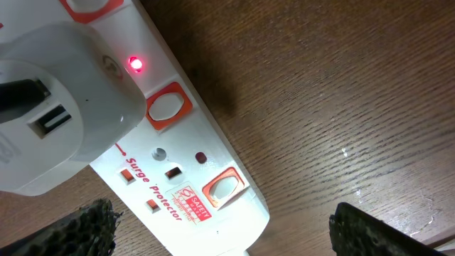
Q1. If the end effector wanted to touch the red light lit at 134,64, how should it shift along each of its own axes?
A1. left by 41 millimetres, up by 54 millimetres and forward by 34 millimetres

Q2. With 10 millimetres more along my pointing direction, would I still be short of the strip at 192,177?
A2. yes

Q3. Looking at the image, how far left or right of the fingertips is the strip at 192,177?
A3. left by 18 millimetres

